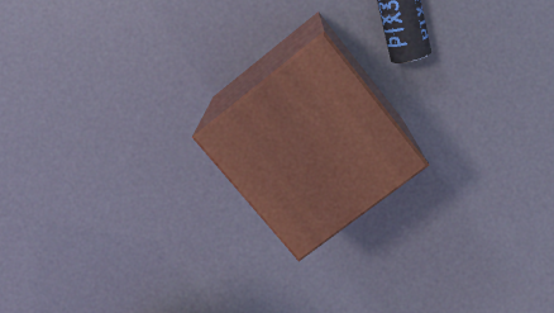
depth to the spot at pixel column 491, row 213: 21.1 cm
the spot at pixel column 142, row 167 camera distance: 21.0 cm
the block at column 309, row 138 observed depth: 16.0 cm
